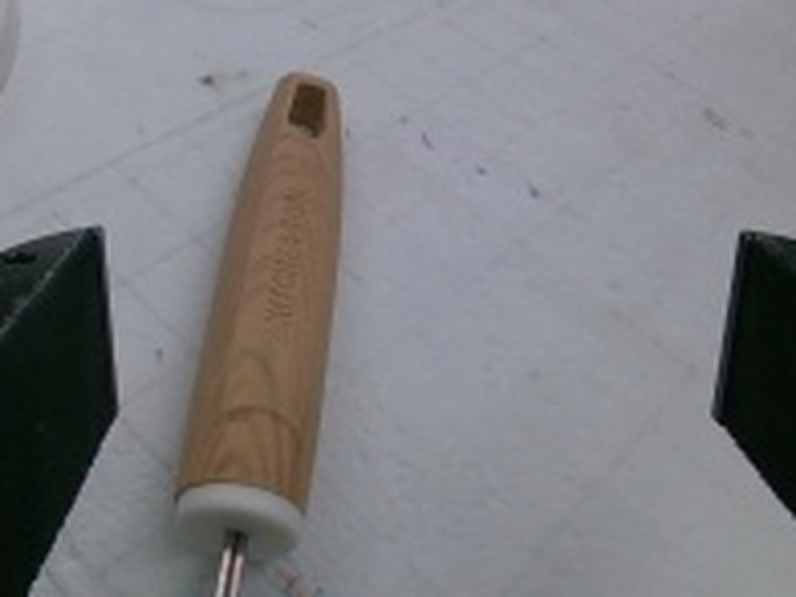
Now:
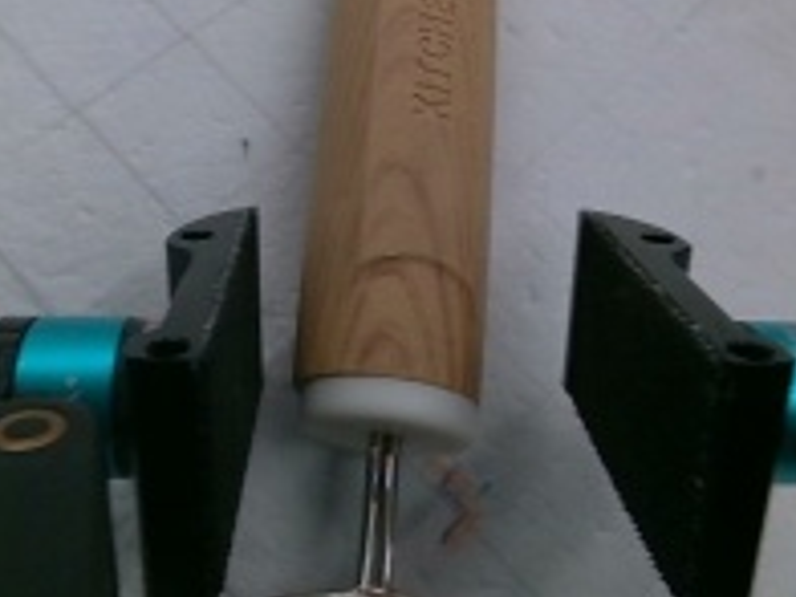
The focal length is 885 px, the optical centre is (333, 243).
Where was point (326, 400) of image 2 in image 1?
[189, 501]
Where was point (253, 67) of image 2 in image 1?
[168, 302]
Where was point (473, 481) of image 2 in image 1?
[309, 586]
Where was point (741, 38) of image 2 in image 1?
[523, 285]
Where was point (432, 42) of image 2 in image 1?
[284, 278]
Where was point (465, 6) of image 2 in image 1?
[309, 257]
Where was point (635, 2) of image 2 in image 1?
[446, 261]
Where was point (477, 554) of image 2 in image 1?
out of view
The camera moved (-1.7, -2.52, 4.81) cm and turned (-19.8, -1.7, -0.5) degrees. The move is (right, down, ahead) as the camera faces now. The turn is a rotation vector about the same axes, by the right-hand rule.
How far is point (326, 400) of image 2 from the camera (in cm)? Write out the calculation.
Same point in image 1: (189, 501)
Lens distortion: small
Corrected for the turn = (189, 501) rotated by (19.8, 1.7, 0.5) degrees = (220, 187)
Shift in y = 187 − 400 = -213 px
Pixels from centre = 187 − 243 = -56 px
Depth = (focal length × move down − pixels from centre × move ahead) ÷ shift = (885 × (-2.52) − (-56) × 4.81) ÷ (-213) = (-2230.2 − (-269.36)) ÷ (-213) = -1960.84 ÷ (-213) = 9.2 cm
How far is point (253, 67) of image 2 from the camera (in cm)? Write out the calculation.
Same point in image 1: (168, 302)
Lens distortion: small
Corrected for the turn = (168, 302) rotated by (19.8, 1.7, 0.5) degrees = (190, -11)
Shift in y = -11 − 67 = -78 px
Pixels from centre = -11 − 243 = -254 px
Depth = (focal length × move down − pixels from centre × move ahead) ÷ shift = (885 × (-2.52) − (-254) × 4.81) ÷ (-78) = (-2230.2 − (-1221.74)) ÷ (-78) = -1008.46 ÷ (-78) = 12.9 cm
